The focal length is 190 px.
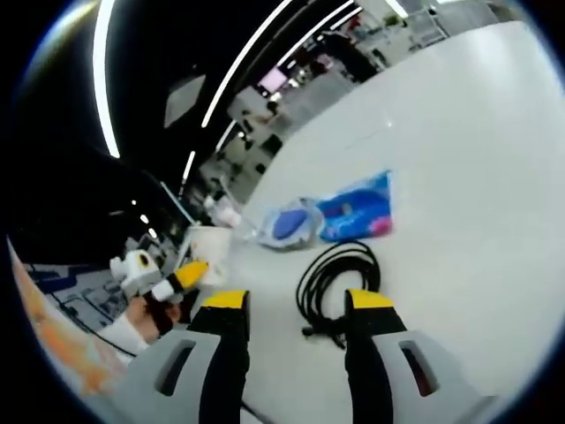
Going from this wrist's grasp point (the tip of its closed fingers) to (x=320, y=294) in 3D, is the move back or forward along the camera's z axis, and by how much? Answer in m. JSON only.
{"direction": "forward", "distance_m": 0.090}

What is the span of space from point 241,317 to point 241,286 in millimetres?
382

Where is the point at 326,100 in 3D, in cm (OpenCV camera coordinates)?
(20.9, -64.3, 98.5)

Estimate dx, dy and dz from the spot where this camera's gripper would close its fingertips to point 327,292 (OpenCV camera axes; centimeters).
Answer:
(3.6, 5.6, 9.4)

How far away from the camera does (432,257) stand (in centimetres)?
14.3

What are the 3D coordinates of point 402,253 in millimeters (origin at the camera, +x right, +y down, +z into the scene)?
(122, 52, 175)

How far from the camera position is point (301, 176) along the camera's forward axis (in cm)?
55.7

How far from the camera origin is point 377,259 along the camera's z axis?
0.647ft

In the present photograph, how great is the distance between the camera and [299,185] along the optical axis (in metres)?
0.52

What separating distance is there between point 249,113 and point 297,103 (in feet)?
8.72

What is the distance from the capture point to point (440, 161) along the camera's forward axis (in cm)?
19.2

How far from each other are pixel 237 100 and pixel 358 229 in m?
4.53

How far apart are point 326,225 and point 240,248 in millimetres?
373

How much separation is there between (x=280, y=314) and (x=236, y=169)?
4687 mm

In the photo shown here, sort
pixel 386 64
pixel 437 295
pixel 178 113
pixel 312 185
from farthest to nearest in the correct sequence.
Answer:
pixel 178 113 > pixel 386 64 > pixel 312 185 > pixel 437 295

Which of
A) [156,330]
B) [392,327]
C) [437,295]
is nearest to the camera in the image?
[392,327]

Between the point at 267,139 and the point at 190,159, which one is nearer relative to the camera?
the point at 267,139

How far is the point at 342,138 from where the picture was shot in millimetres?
499

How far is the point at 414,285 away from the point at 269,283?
26.1 cm

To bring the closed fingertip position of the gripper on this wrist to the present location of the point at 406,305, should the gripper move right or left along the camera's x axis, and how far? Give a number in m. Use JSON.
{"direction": "right", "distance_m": 0.098}

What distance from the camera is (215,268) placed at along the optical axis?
23.3cm

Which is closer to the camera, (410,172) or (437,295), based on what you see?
(437,295)

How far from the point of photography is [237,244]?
2.069 feet

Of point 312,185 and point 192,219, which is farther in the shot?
point 192,219

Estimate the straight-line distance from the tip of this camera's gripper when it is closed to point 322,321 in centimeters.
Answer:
8.9

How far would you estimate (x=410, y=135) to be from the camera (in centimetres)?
27.1

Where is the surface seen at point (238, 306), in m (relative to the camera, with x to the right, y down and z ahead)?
(-0.026, 0.049, 0.079)
